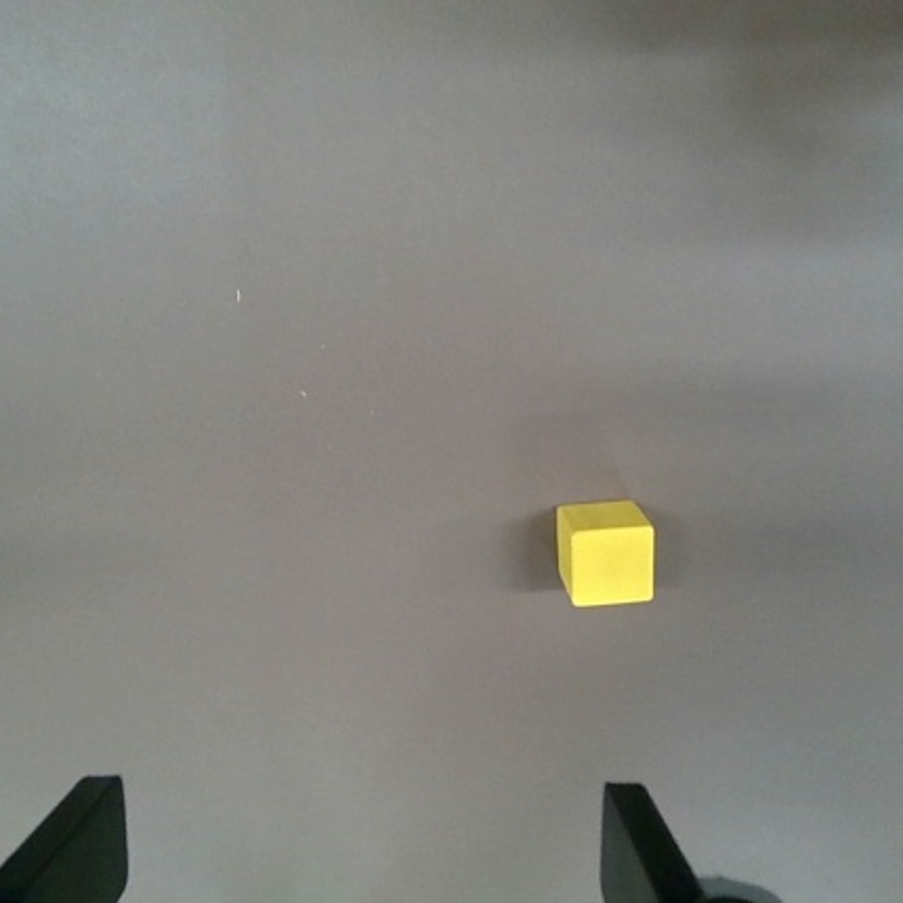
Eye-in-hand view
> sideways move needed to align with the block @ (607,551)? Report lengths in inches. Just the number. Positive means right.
4.8
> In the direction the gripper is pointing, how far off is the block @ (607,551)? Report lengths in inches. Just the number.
12.4
